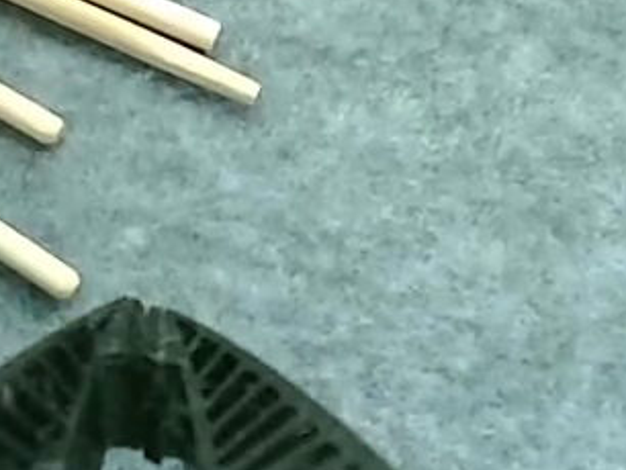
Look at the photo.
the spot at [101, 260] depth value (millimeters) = 162
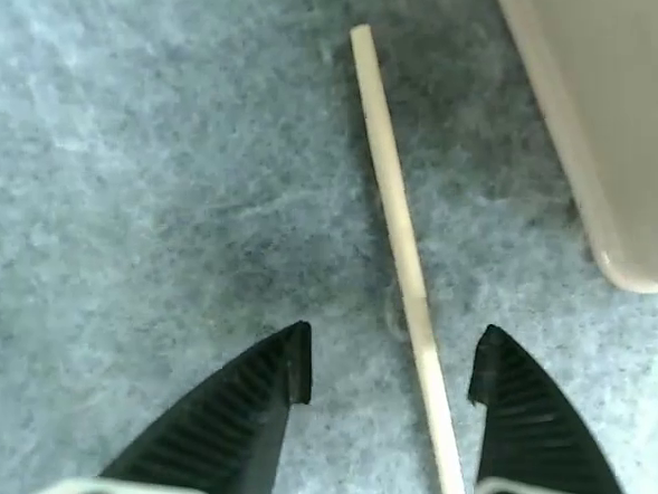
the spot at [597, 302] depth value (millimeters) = 140
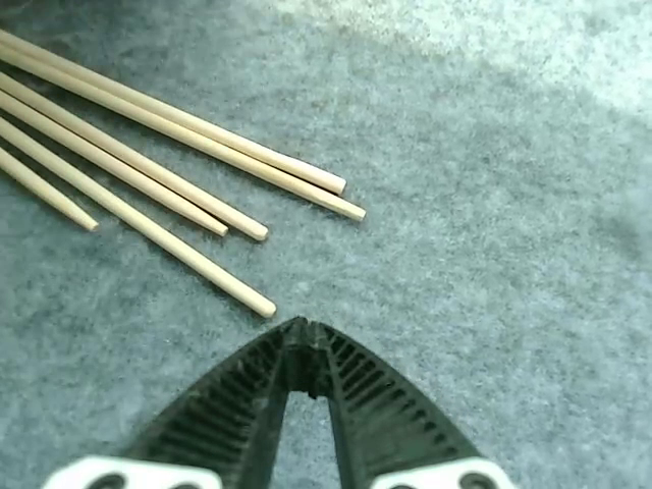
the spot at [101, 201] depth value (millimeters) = 165
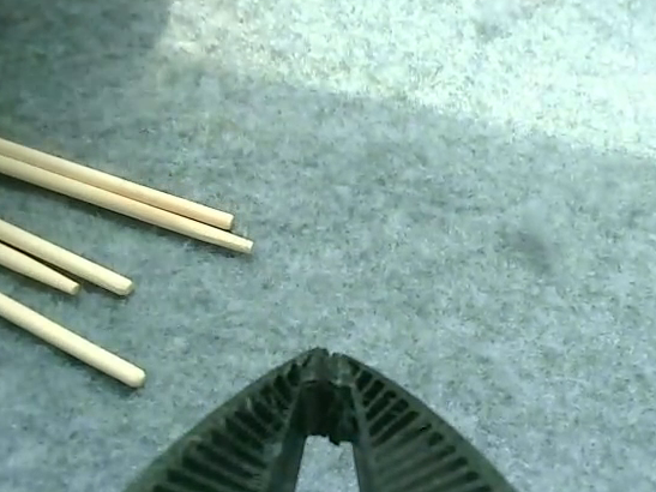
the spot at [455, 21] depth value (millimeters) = 234
